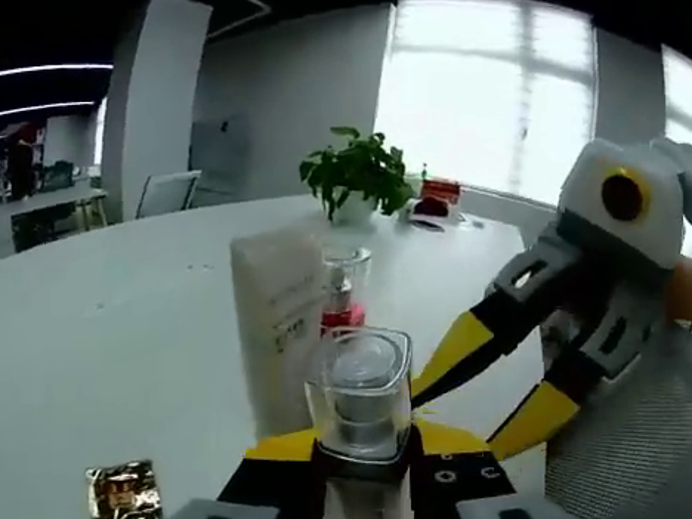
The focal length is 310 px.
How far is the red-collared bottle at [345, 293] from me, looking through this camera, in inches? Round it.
Around 7 inches

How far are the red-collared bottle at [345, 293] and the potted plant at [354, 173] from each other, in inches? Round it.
Around 32 inches

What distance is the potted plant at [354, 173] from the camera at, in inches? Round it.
Around 37 inches

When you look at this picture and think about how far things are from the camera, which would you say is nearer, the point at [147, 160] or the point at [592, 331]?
The point at [592, 331]

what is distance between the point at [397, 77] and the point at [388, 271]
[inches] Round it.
Around 89 inches

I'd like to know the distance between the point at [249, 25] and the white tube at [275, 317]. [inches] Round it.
Around 152 inches

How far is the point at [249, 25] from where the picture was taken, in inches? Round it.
Around 105 inches

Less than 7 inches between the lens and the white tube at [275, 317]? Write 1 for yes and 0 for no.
1

